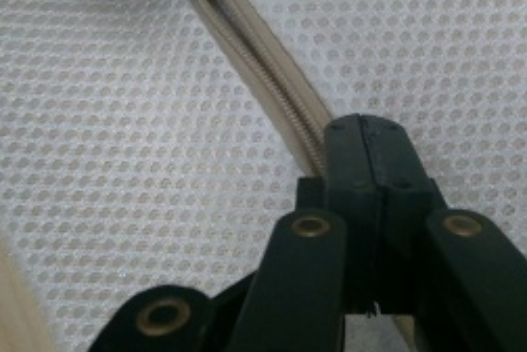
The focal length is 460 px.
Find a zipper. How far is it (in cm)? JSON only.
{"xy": [293, 105], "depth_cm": 11.5}
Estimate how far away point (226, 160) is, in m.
0.114
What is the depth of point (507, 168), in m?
0.108
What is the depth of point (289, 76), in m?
0.116
